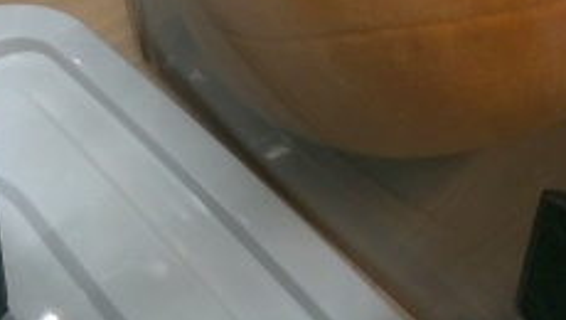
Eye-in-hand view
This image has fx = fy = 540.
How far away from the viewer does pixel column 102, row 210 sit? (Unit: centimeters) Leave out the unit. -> 16.9
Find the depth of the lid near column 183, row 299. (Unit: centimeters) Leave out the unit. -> 15.6
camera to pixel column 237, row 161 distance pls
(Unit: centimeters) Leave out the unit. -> 18.1
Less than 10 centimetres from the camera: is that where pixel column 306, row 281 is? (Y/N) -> N.
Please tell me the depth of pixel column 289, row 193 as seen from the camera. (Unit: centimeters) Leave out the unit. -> 18.2
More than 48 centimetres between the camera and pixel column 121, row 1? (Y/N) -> N.
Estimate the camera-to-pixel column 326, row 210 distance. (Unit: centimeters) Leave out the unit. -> 17.6
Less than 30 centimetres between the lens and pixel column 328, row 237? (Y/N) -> Y.
